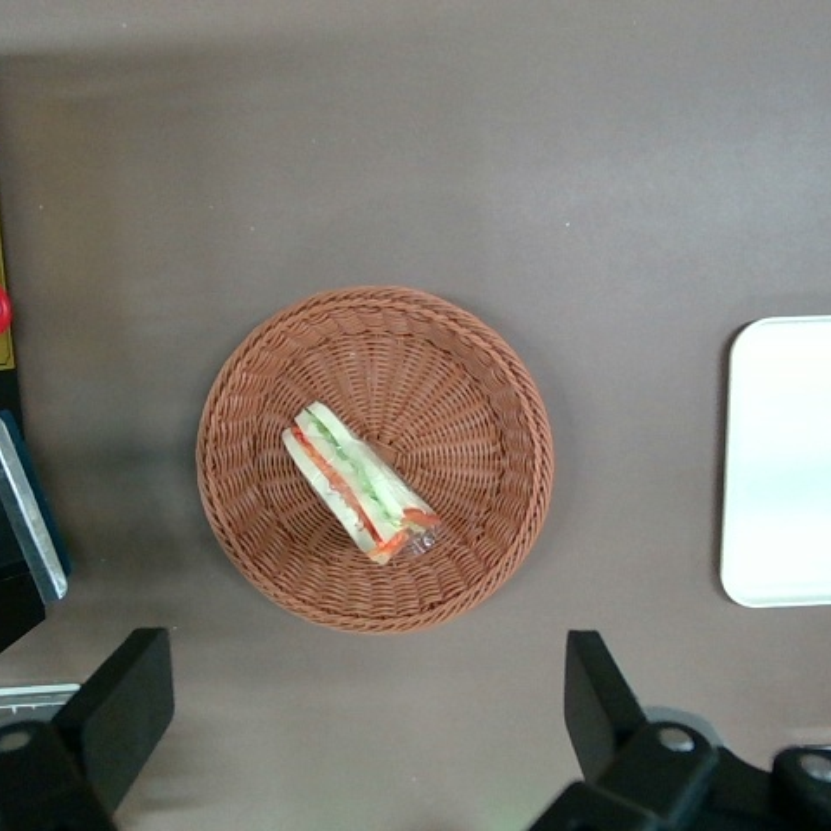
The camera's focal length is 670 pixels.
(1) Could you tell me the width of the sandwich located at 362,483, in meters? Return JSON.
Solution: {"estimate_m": 0.054}
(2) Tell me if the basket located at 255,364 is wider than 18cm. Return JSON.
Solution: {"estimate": true}
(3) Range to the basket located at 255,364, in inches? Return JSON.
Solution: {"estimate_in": 21.4}
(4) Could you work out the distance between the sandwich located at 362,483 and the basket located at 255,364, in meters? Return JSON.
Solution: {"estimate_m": 0.135}
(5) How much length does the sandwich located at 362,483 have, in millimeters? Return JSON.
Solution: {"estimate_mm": 155}
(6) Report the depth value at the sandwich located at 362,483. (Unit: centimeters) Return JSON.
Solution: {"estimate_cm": 50.9}
